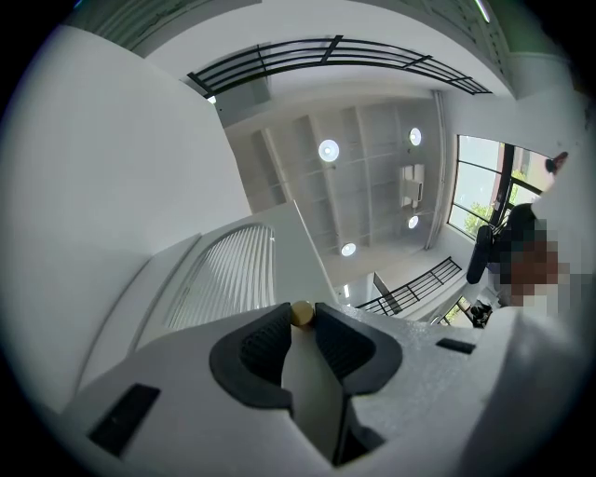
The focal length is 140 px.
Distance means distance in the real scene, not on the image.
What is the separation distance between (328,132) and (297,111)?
115.7 cm

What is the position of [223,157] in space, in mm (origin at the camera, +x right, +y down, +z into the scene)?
(-858, -856, 1309)

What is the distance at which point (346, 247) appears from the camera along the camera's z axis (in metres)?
4.45

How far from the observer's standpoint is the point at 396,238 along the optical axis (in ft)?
19.35

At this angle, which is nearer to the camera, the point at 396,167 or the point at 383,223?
the point at 396,167

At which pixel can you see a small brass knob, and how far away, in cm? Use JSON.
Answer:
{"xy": [300, 314], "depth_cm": 9.9}

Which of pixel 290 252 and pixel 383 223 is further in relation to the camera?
pixel 383 223

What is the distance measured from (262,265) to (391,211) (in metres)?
6.42

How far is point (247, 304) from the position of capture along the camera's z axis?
0.446ft

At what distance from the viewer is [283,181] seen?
441.2cm

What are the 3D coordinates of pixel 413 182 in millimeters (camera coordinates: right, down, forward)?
(3644, -1728, 3640)

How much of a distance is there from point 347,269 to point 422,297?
305.6 centimetres

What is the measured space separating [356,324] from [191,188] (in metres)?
0.97

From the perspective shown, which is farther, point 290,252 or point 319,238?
point 319,238

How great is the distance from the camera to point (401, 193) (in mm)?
4512

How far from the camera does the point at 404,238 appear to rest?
586.8cm

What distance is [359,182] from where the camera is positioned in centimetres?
460.9

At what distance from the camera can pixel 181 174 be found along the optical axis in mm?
604
